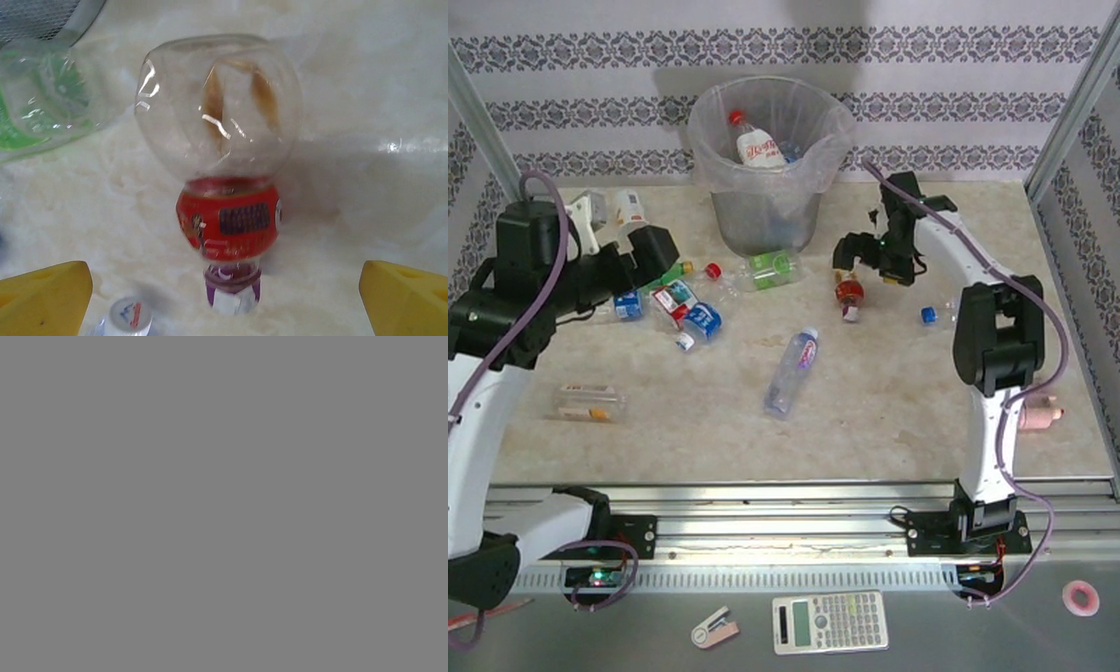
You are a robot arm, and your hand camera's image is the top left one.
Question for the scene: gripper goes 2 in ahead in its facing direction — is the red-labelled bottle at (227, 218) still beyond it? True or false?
False
